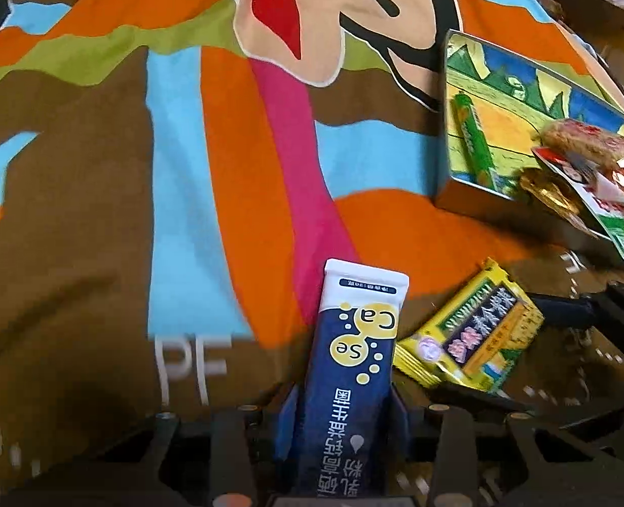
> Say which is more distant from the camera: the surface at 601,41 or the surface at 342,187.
the surface at 601,41
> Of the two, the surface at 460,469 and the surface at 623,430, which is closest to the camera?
the surface at 460,469
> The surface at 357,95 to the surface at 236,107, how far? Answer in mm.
around 101 mm
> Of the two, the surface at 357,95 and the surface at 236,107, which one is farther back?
the surface at 357,95
